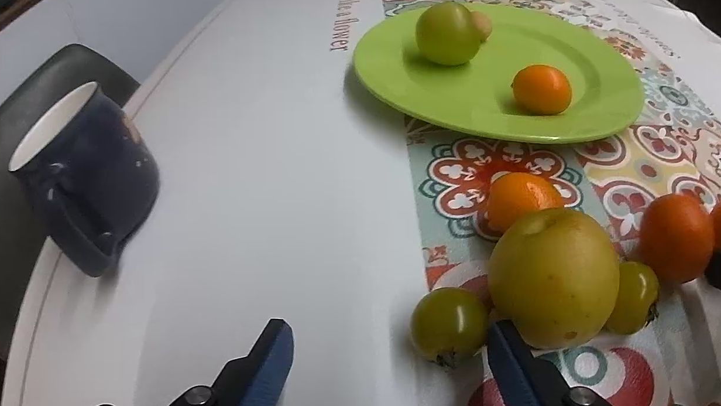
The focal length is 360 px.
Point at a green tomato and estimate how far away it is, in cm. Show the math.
Pixel: (447, 320)
Opposite edges: (449, 287), (449, 367)
Apparent size = 367 - 287 = 80 px
True size ≈ 2.8 cm
Depth = focal length * true size / apparent size = 360 * 2.8 / 80 = 12.6 cm
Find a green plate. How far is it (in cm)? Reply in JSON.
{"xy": [470, 98], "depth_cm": 22.0}
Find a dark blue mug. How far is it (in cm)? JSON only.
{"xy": [83, 163], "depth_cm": 13.8}
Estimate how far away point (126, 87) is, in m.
0.341
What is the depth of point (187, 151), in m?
0.231
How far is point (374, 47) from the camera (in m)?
0.250
